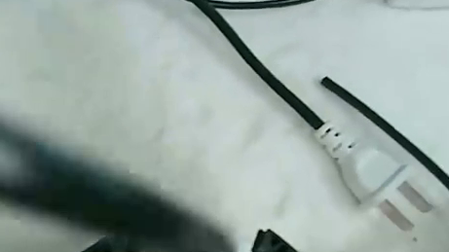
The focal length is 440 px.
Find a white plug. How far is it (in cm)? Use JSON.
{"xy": [376, 178], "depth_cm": 17.1}
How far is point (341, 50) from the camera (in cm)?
20.0
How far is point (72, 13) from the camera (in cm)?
19.1
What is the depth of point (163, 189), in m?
0.171
